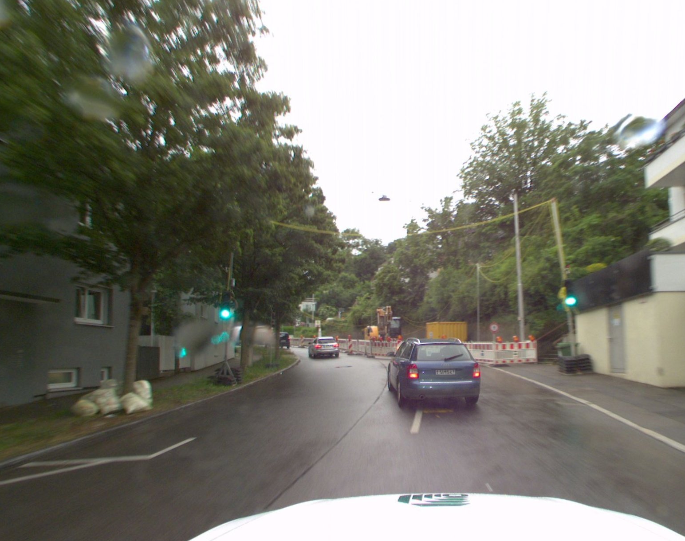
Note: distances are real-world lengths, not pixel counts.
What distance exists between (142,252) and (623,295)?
12.2 m

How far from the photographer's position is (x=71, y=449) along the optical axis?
7.64m

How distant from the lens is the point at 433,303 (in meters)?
35.7

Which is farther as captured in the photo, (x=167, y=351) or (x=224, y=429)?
(x=167, y=351)

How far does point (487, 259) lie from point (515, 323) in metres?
10.5

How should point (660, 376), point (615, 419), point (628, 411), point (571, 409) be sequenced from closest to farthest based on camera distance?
point (615, 419) < point (628, 411) < point (571, 409) < point (660, 376)

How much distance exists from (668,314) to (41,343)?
16325 millimetres

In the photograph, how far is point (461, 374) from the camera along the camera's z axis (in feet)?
25.5

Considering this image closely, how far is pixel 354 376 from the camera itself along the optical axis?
1596cm

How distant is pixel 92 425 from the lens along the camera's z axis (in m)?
9.04

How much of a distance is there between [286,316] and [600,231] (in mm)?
18793

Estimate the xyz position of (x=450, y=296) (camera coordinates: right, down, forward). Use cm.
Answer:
(844, 193, 3230)

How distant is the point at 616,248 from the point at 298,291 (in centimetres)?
1730

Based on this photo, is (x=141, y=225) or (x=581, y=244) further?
(x=581, y=244)

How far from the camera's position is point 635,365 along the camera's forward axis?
10207 mm

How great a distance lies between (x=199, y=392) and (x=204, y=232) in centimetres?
482

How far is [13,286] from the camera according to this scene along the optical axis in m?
12.6

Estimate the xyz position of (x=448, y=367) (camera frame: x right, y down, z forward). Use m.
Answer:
(2.02, 1.80, 7.76)

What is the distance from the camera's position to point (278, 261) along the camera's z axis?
16.6 meters

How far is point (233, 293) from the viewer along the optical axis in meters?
18.3

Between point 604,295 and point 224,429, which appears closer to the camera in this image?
point 224,429

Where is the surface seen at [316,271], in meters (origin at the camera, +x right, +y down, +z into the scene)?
(-1.22, 0.14, 24.28)

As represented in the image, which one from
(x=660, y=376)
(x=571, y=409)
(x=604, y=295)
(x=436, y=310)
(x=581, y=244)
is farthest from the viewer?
(x=436, y=310)
